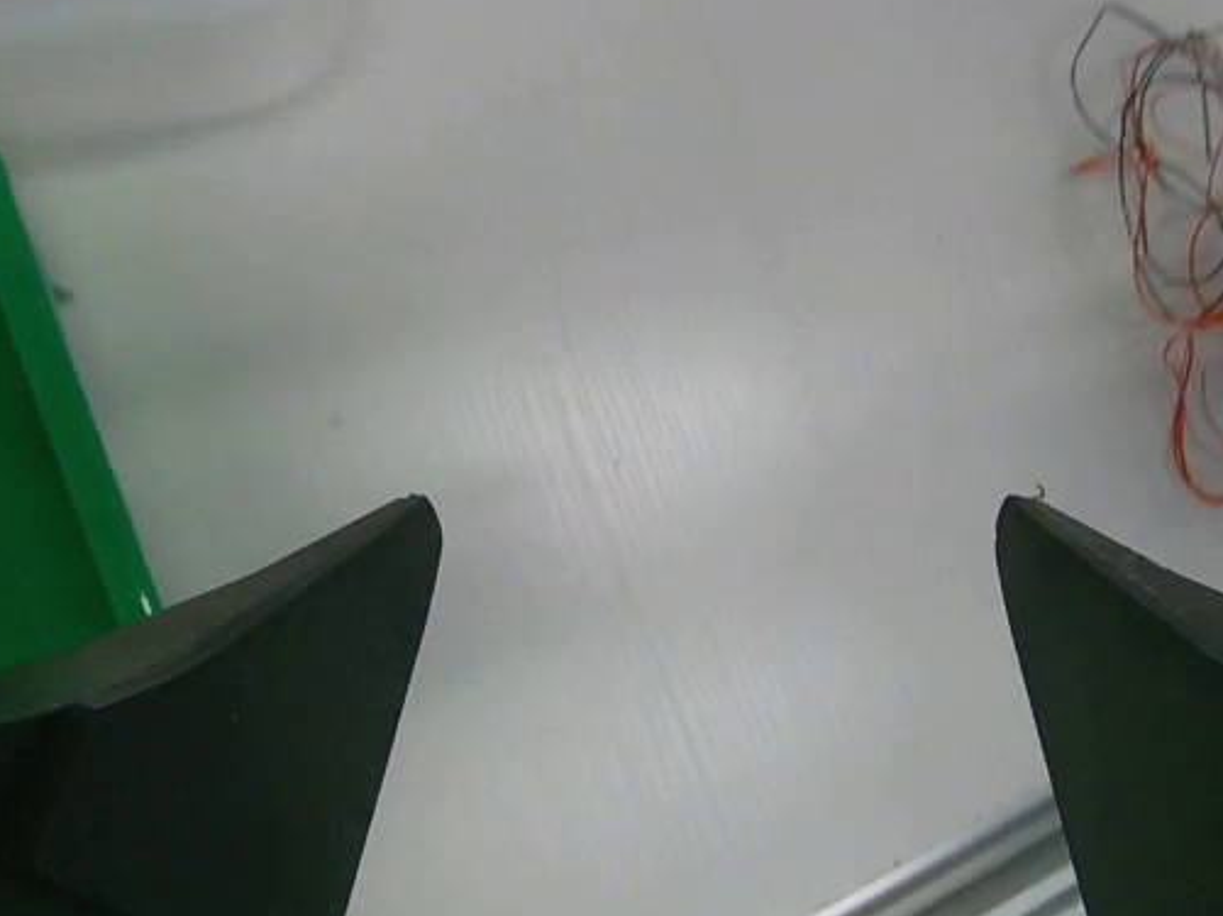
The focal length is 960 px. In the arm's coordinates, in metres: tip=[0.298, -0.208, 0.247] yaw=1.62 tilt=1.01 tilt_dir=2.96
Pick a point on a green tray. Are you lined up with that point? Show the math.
Green tray: at (42, 572)
Spot straight below the gripper: (490, 498)
Offset right in the picture ~ -0.146 m
Offset up in the picture ~ -0.024 m
Picture right, in the arm's axes = (cos(yaw), sin(yaw)) = (cos(1.62), sin(1.62)) = (-0.049, 0.999)
Picture up, in the arm's axes = (-sin(yaw), cos(yaw)) = (-0.999, -0.049)
Move = offset right * picture right + offset up * picture up = -0.146 * (-0.049, 0.999) + (-0.024) * (-0.999, -0.049) = (0.031, -0.145) m
Target = tip + move = (0.298, -0.208) + (0.031, -0.145) = (0.329, -0.353) m
Length of the move = sqrt(0.031**2 + (-0.145)**2) = 0.148 m
Lined up (within 0.02 m)? 0.148 >= 0.02, so no
